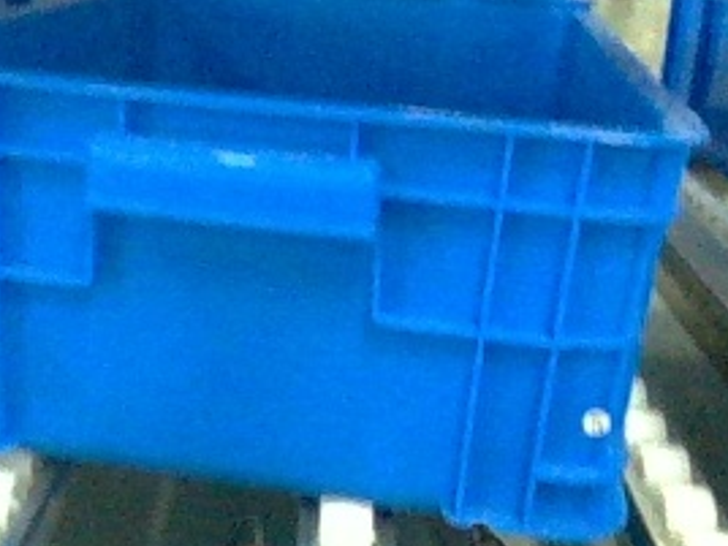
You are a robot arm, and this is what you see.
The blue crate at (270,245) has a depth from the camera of 40.5 centimeters.
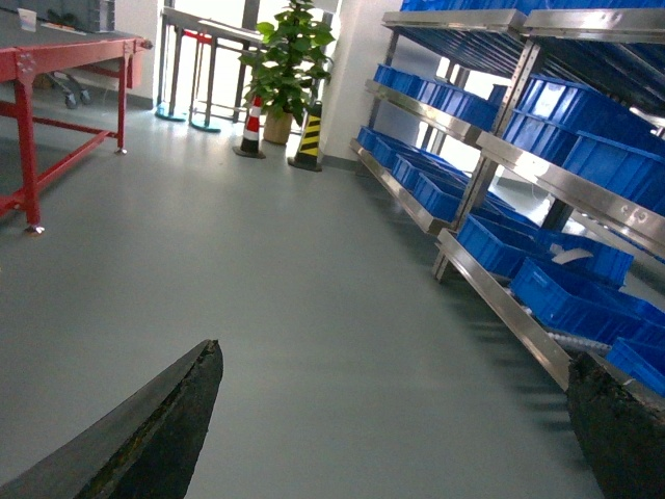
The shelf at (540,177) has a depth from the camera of 168.6 centimeters.
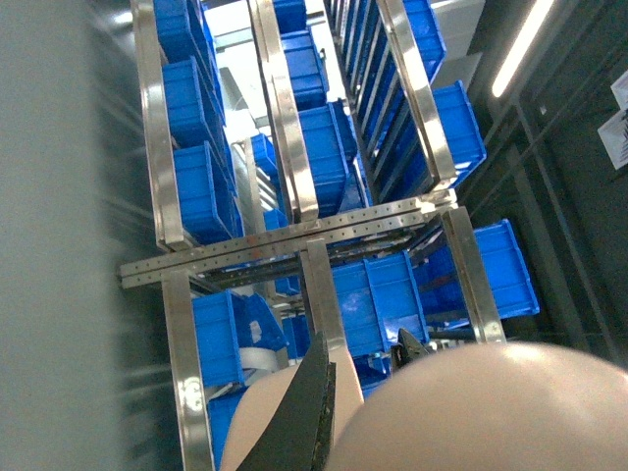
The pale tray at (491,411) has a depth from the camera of 5.7 centimeters.
